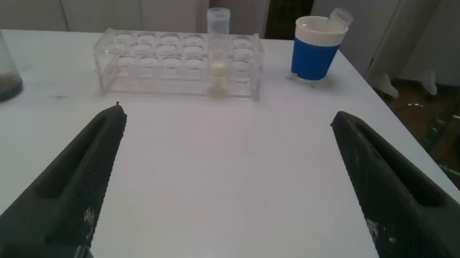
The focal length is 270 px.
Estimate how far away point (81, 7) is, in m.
1.330
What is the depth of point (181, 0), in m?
1.087
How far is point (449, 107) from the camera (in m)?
0.958
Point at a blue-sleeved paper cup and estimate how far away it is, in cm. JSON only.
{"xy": [321, 33], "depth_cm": 39.4}
